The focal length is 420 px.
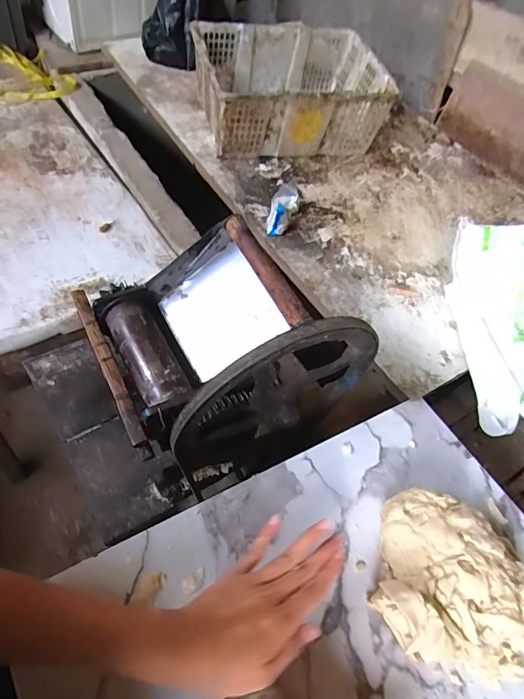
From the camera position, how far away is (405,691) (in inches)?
13.37

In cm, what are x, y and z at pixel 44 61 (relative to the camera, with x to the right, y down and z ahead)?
(-68.1, -88.3, 135.6)

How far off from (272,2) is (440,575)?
2.067 m

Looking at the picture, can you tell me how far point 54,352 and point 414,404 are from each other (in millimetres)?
595

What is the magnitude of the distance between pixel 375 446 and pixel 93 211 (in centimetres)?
86.2

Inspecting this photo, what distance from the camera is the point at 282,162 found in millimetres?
1180

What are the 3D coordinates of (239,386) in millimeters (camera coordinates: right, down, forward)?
(-27, 45, 481)

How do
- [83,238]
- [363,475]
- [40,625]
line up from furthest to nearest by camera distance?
[83,238] > [363,475] > [40,625]

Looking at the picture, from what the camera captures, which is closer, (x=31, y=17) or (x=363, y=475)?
(x=363, y=475)

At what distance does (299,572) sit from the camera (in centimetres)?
33.6

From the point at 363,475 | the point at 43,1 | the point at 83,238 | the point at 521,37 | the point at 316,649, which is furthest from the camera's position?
the point at 43,1

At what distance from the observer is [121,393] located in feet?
1.519

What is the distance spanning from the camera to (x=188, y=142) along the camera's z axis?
1155 mm

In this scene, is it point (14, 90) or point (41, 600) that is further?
point (14, 90)

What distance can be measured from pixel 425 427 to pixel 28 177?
1029 mm

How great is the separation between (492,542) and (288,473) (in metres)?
0.190

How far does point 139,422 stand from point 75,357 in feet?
1.201

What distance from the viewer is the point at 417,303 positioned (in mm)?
951

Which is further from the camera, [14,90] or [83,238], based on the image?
[14,90]

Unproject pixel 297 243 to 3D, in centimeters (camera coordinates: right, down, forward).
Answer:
(7.6, -23.4, 100.3)

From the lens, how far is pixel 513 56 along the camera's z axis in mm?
1247

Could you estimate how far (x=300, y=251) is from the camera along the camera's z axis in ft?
3.242

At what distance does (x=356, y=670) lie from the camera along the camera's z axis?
0.341 meters
